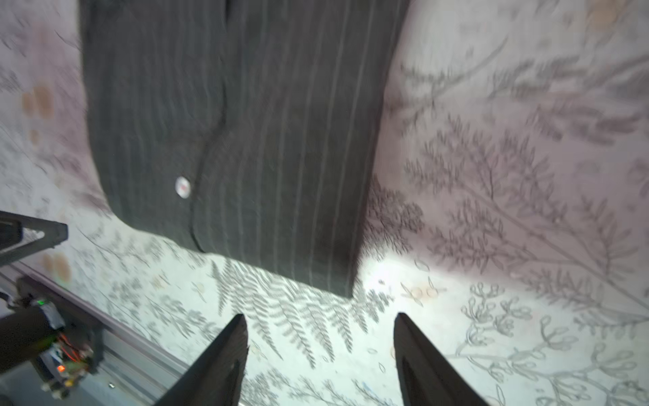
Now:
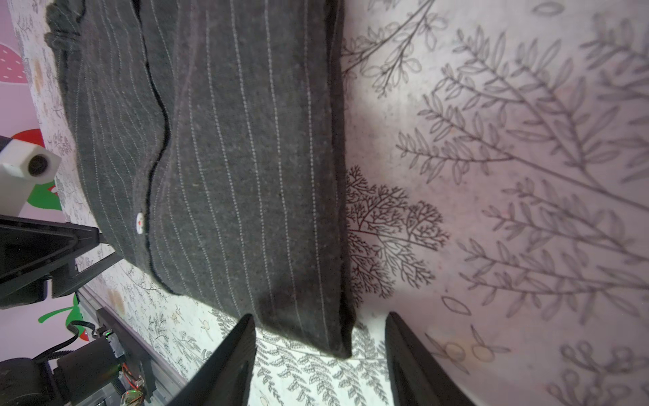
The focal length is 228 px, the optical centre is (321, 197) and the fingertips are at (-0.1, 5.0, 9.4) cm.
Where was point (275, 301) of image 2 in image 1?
[314, 256]
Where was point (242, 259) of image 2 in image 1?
[293, 225]
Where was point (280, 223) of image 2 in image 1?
[333, 203]
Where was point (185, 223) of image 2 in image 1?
[249, 193]
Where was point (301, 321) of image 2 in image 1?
[331, 270]
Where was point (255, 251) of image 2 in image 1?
[306, 220]
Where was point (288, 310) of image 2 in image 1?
[322, 263]
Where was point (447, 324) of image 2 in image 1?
[415, 277]
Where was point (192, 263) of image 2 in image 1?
[243, 224]
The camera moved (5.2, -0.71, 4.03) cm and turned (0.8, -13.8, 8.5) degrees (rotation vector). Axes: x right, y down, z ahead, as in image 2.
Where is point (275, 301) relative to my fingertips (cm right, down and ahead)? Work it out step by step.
Match in image 1: (314, 256)
Lens distortion: small
Without the rotation = (314, 256) rotated by (-0.8, 13.8, -8.5) degrees = (379, 257)
Parallax in x = 379 - 275 = 104 px
Pixels from centre = 379 - 321 = 58 px
Depth = (focal length * move right - pixels from centre * move ahead) / parallax = (228 * 5.2 - 58 * 4.03) / 104 = (1185.6 - 233.74) / 104 = 951.86 / 104 = 9.2 cm
Right of the camera ~ -1.8 cm
Down from the camera ~ 3.9 cm
From the fingertips = (right, down, depth) - fingertips = (-1.8, 3.9, 9.2) - (-0.1, 5.0, 9.4) = (-1.7, -1.1, -0.2) cm
Would closing now pinch that exact spot? maybe
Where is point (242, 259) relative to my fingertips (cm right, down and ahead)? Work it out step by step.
Match in image 1: (293, 225)
Lens distortion: small
Without the rotation = (293, 225) rotated by (-0.8, 13.8, -8.5) degrees = (353, 228)
Parallax in x = 353 - 242 = 111 px
Pixels from centre = 353 - 321 = 32 px
Depth = (focal length * move right - pixels from centre * move ahead) / parallax = (228 * 5.2 - 32 * 4.03) / 111 = (1185.6 - 128.96) / 111 = 1056.64 / 111 = 9.5 cm
Right of the camera ~ -3.3 cm
Down from the camera ~ 2.4 cm
From the fingertips = (right, down, depth) - fingertips = (-3.3, 2.4, 9.5) - (-0.1, 5.0, 9.4) = (-3.2, -2.6, 0.1) cm
Would closing now pinch that exact spot? no
